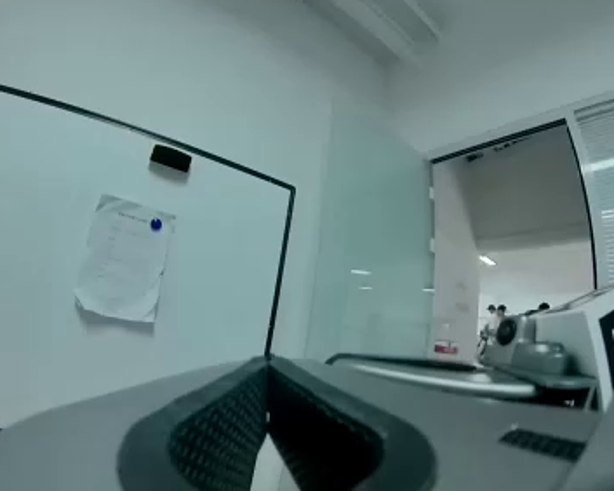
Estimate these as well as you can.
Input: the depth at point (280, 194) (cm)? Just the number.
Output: 86.4
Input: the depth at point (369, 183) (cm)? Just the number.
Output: 128.8
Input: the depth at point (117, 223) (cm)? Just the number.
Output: 54.6
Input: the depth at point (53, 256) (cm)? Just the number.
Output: 44.4
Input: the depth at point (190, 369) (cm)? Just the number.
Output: 64.1
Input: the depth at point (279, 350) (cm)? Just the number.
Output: 94.5
